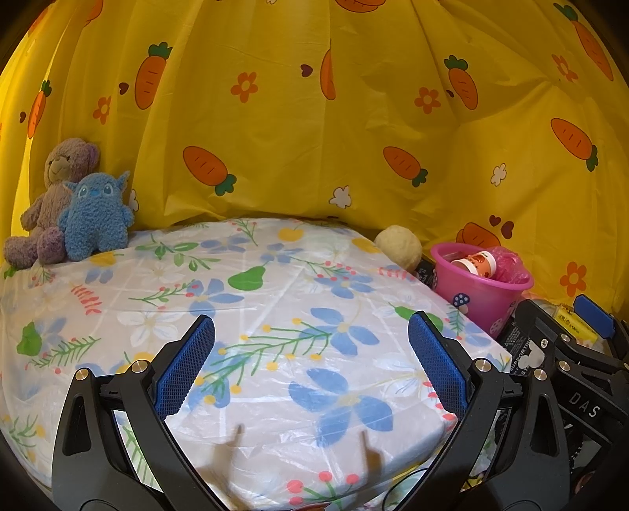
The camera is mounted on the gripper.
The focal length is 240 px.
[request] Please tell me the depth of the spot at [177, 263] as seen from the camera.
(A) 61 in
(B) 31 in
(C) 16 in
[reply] C
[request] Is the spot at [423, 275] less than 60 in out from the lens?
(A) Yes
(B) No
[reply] A
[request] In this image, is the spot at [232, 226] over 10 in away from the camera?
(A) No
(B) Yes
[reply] B
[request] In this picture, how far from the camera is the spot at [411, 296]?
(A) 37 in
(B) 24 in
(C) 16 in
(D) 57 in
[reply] C
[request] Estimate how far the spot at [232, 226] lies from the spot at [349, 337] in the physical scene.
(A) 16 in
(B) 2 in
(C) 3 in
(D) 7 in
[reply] A
